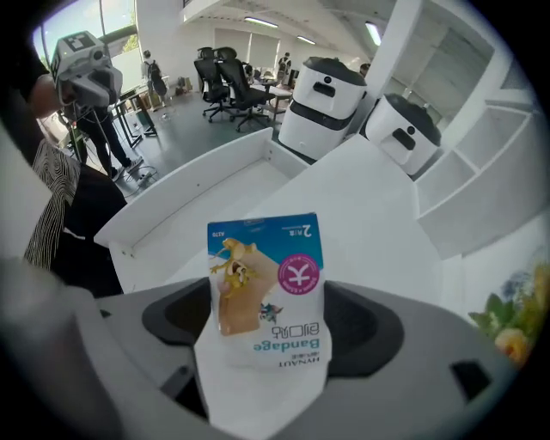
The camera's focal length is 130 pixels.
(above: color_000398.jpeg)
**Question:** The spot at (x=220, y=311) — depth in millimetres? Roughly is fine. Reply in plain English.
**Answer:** Its depth is about 79 millimetres.

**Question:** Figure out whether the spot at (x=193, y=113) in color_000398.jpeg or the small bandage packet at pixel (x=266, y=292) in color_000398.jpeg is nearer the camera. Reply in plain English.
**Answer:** The small bandage packet at pixel (x=266, y=292) in color_000398.jpeg is the nearer one.

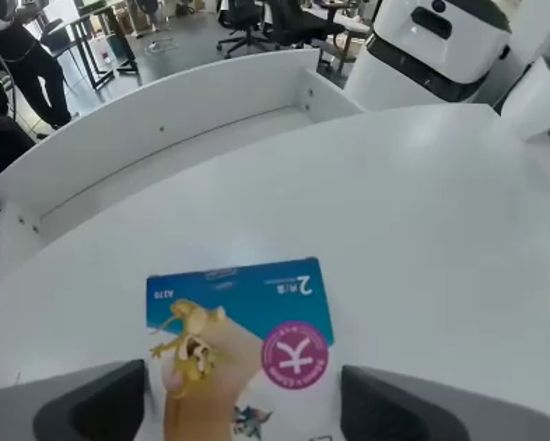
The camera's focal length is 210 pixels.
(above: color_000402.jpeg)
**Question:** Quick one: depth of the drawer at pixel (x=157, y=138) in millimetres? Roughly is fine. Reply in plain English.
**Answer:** Somewhere near 326 millimetres.

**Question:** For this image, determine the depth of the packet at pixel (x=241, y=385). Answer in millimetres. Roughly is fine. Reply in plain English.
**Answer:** Roughly 69 millimetres from the viewpoint.

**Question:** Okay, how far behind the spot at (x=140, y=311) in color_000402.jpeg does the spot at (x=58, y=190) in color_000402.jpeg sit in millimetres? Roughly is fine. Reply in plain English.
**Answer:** Something like 153 millimetres.

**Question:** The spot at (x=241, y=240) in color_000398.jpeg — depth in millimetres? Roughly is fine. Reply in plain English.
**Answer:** It's 92 millimetres away.

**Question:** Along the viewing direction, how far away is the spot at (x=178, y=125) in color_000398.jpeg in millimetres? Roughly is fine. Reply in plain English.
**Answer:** The depth is 1564 millimetres.

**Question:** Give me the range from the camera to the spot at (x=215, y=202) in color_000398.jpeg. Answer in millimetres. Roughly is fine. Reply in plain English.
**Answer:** Maybe 374 millimetres.

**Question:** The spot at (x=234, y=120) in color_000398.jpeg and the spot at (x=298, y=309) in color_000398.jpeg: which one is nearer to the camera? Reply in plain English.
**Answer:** The spot at (x=298, y=309) in color_000398.jpeg is closer to the camera.

